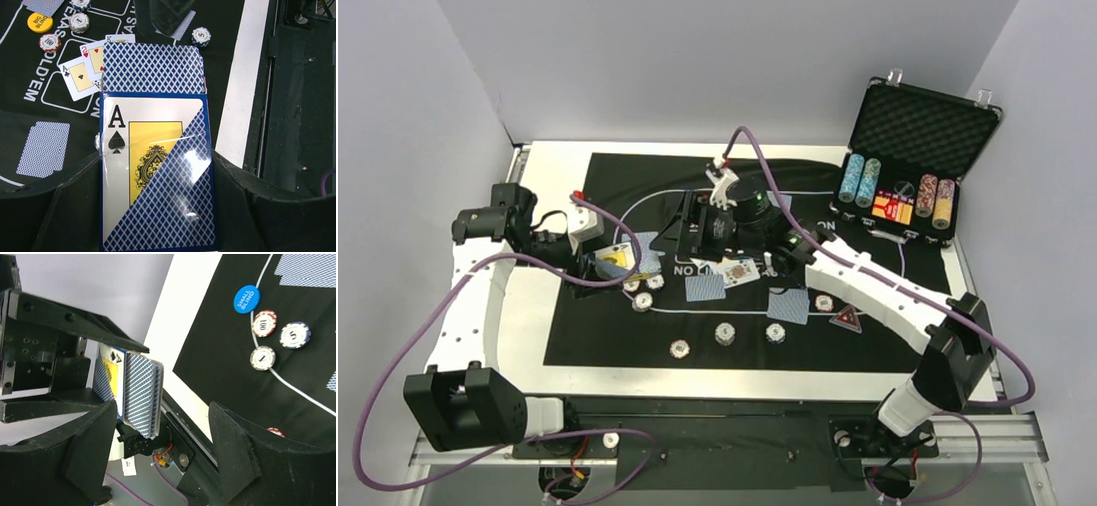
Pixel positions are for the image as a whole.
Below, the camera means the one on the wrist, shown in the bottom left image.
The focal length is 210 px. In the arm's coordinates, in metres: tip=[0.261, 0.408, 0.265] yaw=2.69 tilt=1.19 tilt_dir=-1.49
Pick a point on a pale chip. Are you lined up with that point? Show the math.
Pale chip: at (262, 358)
Going straight down, the gripper lands at: (298, 398)
Gap right in the image ~ -0.045 m
Gap up in the image ~ 0.066 m
Image right, in the arm's axes = (cos(yaw), sin(yaw)) = (cos(2.69), sin(2.69)) = (-0.900, 0.436)
Image up, in the arm's axes = (-sin(yaw), cos(yaw)) = (-0.436, -0.900)
Move = gap right * image right + gap up * image up = -0.045 * (-0.900, 0.436) + 0.066 * (-0.436, -0.900) = (0.012, -0.079) m
Goal = tip + move = (0.261, 0.408) + (0.012, -0.079) = (0.273, 0.329) m
Length of the move = sqrt(0.012**2 + (-0.079)**2) = 0.080 m
Lined up (within 0.02 m)? 0.080 >= 0.02, so no
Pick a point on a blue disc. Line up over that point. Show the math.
Blue disc: at (246, 298)
Going straight down, the gripper lands at: (298, 398)
Gap right in the image ~ -0.076 m
Gap up in the image ~ 0.179 m
Image right, in the arm's axes = (cos(yaw), sin(yaw)) = (cos(2.69), sin(2.69)) = (-0.900, 0.436)
Image up, in the arm's axes = (-sin(yaw), cos(yaw)) = (-0.436, -0.900)
Move = gap right * image right + gap up * image up = -0.076 * (-0.900, 0.436) + 0.179 * (-0.436, -0.900) = (-0.010, -0.194) m
Goal = tip + move = (0.261, 0.408) + (-0.010, -0.194) = (0.251, 0.214) m
Length of the move = sqrt((-0.010)**2 + (-0.194)**2) = 0.194 m
Lined up already (within 0.02 m)? 0.194 >= 0.02, so no
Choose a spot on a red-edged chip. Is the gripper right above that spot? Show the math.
Red-edged chip: at (264, 323)
Going straight down, the gripper lands at: (298, 398)
Gap right in the image ~ -0.044 m
Gap up in the image ~ 0.125 m
Image right, in the arm's axes = (cos(yaw), sin(yaw)) = (cos(2.69), sin(2.69)) = (-0.900, 0.436)
Image up, in the arm's axes = (-sin(yaw), cos(yaw)) = (-0.436, -0.900)
Move = gap right * image right + gap up * image up = -0.044 * (-0.900, 0.436) + 0.125 * (-0.436, -0.900) = (-0.015, -0.132) m
Goal = tip + move = (0.261, 0.408) + (-0.015, -0.132) = (0.246, 0.276) m
Length of the move = sqrt((-0.015)**2 + (-0.132)**2) = 0.133 m
Lined up (within 0.02 m)? 0.133 >= 0.02, so no
